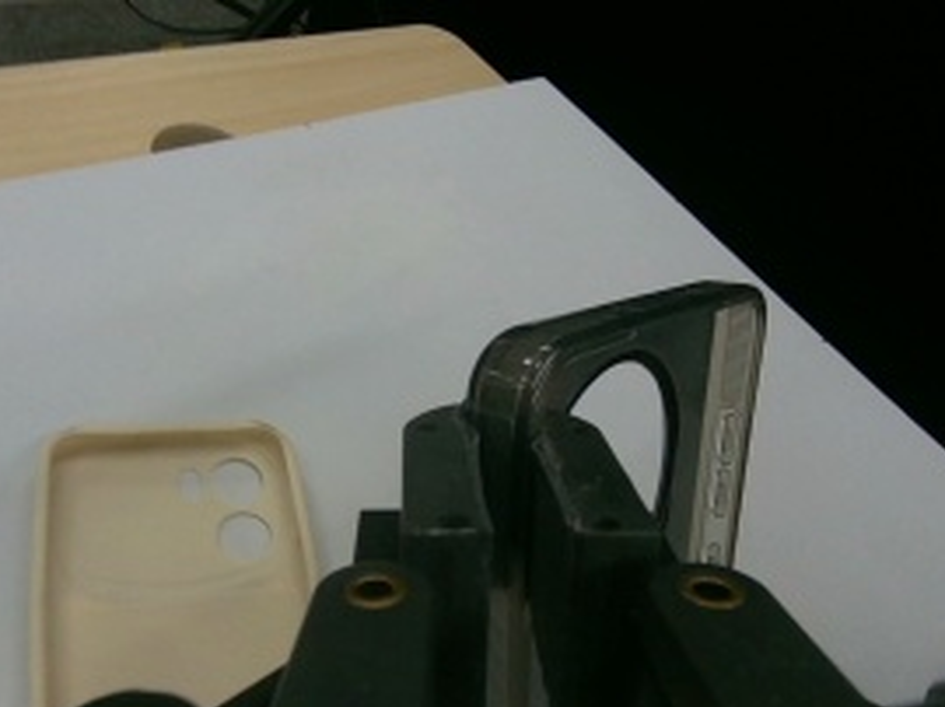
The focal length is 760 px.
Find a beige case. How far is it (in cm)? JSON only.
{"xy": [173, 561], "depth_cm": 23.9}
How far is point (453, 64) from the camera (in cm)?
51.7
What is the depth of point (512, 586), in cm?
9.8
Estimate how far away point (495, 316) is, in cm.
35.8
